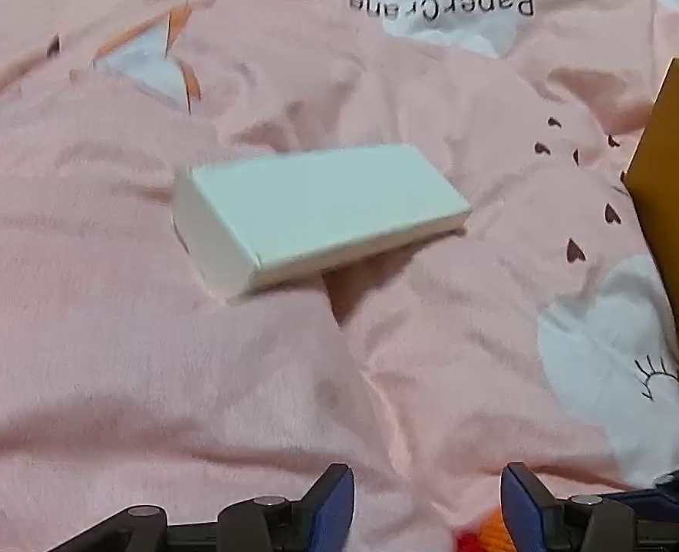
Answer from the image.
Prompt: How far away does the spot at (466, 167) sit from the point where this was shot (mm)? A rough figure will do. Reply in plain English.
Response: The spot at (466, 167) sits about 342 millimeters away.

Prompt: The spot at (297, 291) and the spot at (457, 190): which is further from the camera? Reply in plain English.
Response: That would be the spot at (457, 190).

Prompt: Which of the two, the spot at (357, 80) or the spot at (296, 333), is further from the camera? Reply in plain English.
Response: The spot at (357, 80) is more distant.

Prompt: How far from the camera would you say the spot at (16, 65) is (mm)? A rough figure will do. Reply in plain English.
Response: 329 millimeters from the camera.

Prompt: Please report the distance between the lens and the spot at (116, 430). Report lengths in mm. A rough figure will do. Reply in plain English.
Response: I'd estimate 146 millimeters.

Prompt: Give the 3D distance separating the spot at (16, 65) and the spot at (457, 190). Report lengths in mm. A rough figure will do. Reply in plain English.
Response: I'd say 308 millimeters.

